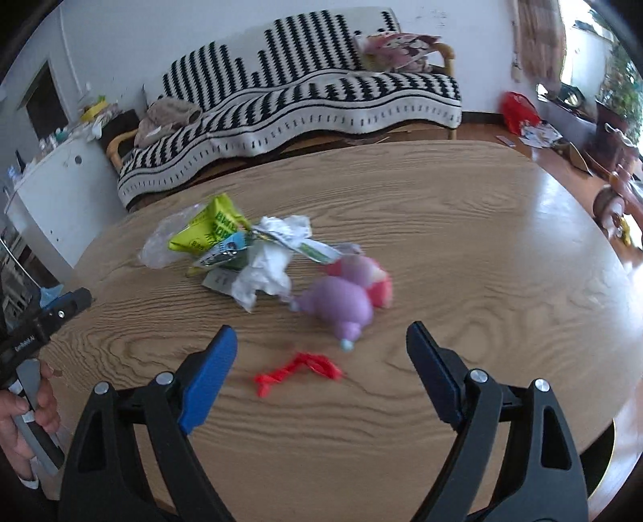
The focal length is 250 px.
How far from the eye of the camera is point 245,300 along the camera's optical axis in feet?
0.726

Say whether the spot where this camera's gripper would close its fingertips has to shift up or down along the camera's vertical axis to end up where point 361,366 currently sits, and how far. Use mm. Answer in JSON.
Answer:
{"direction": "down", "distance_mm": 46}

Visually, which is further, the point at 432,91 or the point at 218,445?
the point at 432,91

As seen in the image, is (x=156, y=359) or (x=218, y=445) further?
(x=156, y=359)

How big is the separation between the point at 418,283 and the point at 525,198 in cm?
24.5

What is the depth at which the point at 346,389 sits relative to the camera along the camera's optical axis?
0.574 ft

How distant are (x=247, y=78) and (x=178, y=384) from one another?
1.512 meters

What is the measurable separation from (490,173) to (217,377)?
436mm

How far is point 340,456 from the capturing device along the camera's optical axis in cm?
14.0

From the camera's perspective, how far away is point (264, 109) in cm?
79.6

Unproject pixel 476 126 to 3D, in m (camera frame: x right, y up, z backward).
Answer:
(1.222, 1.096, -1.462)

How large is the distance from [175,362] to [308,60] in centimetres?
146.8

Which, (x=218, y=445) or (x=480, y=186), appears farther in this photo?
(x=480, y=186)

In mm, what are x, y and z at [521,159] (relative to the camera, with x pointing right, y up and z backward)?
(389, 205, -332)

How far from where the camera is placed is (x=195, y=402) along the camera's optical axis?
0.064 metres

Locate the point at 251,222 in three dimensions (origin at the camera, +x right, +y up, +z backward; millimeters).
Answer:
(-101, 59, -339)

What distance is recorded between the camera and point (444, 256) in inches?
9.27

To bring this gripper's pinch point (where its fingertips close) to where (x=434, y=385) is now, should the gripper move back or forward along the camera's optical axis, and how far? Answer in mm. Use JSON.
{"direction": "back", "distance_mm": 52}

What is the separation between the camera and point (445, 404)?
2.60 inches

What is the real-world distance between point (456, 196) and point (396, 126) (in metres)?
0.726

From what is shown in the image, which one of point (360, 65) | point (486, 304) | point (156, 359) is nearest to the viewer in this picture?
point (486, 304)

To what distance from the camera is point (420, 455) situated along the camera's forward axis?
0.419ft

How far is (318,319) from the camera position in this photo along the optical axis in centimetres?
22.1

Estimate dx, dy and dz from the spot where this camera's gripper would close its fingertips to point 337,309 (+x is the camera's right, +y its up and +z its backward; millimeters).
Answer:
(10, 2, -55)

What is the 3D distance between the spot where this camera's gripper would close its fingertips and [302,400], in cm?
8.7

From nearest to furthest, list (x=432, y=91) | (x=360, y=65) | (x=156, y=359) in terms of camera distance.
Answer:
(x=156, y=359), (x=432, y=91), (x=360, y=65)

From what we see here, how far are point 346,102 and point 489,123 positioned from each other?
5.349 ft
